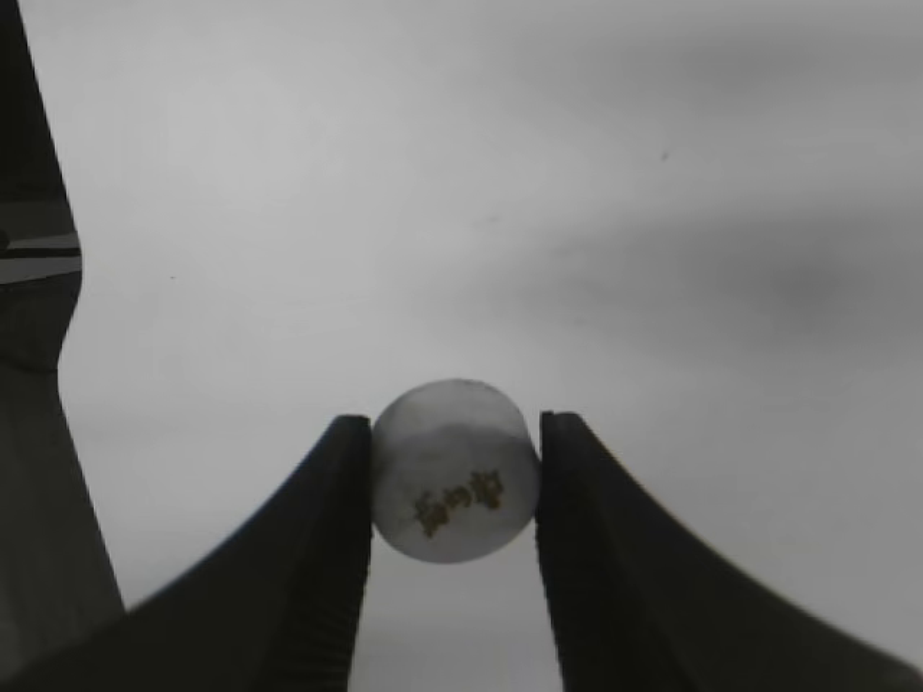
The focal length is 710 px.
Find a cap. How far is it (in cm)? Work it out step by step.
Location: (455, 470)
Edges: (456, 379), (456, 562)
Size in pixels = 562 - 379 = 183 px
Real size: about 3.0 cm
Distance = focal length * real size / size in pixels = 710 * 3.0 / 183 = 11.6 cm
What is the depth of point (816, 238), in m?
0.239
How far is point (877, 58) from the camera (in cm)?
22.1
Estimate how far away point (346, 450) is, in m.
0.102
